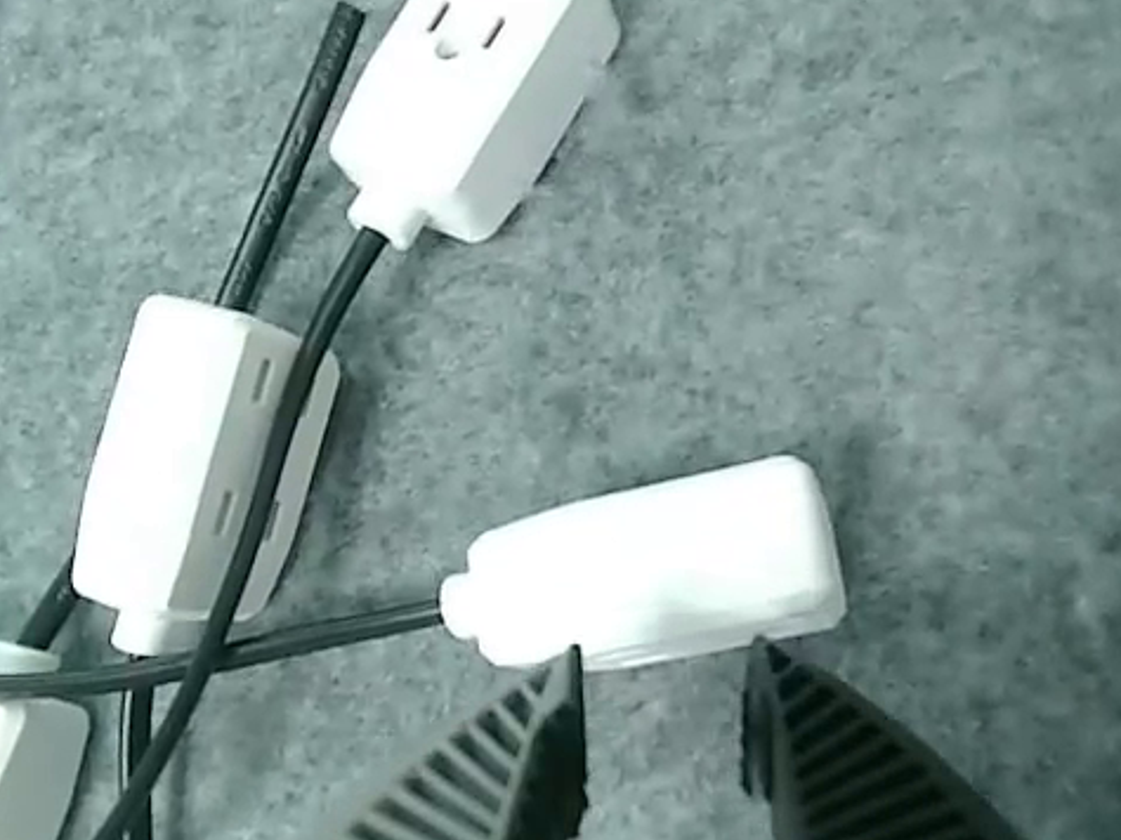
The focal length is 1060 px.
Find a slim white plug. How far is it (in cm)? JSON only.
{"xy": [484, 69], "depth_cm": 17.0}
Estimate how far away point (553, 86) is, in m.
0.175
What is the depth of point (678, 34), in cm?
18.7
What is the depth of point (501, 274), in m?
0.184
